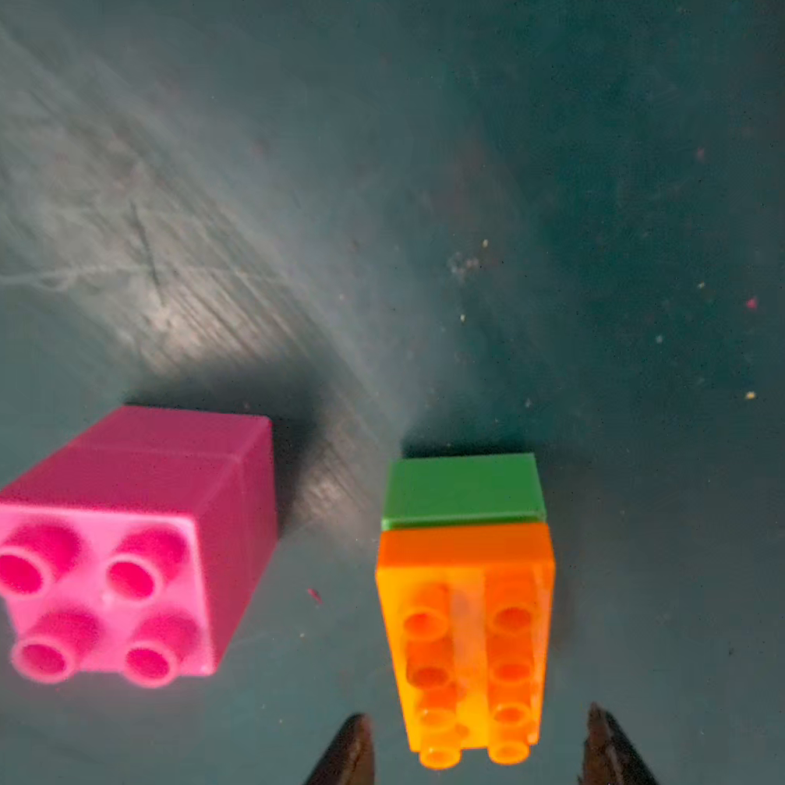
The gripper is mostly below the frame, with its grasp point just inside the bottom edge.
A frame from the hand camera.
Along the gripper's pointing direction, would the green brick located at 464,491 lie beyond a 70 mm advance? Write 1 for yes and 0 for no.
0
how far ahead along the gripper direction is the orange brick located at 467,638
1.5 cm
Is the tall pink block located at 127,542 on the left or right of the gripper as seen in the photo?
left
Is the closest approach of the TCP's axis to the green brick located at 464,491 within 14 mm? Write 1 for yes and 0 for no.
0
